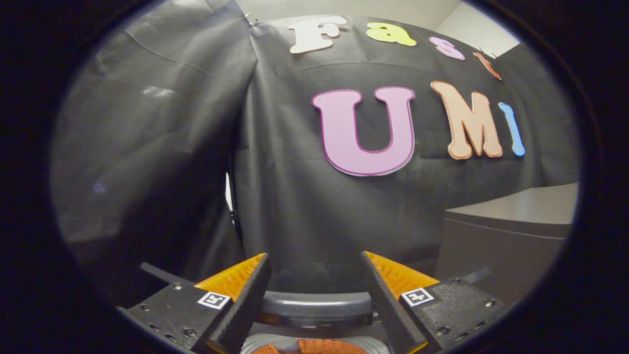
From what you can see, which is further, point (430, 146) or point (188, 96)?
point (430, 146)

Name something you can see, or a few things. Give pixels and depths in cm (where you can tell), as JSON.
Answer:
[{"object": "black cloth wall", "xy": [182, 168], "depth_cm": 26.4}, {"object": "washing machine", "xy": [315, 306]}, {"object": "grey cabinet", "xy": [508, 234]}]

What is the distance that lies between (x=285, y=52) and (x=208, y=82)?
1.247 feet

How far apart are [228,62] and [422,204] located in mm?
738

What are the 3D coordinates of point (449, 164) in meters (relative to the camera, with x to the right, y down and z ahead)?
(0.399, -0.044, 0.429)

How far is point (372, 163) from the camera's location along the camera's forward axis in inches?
18.94

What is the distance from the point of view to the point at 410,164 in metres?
0.456

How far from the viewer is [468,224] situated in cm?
17.2

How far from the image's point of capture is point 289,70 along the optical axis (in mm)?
529

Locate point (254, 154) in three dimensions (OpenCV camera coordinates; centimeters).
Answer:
(-15.0, -6.3, 43.0)

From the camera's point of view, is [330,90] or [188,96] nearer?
[188,96]

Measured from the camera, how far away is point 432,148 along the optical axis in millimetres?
437

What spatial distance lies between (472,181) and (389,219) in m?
0.321

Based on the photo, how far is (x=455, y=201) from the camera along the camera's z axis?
0.425m

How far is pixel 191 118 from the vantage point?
280mm

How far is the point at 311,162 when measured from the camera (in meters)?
0.515

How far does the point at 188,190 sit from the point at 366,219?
1.453 feet

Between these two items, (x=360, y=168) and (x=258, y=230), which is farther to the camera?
(x=360, y=168)
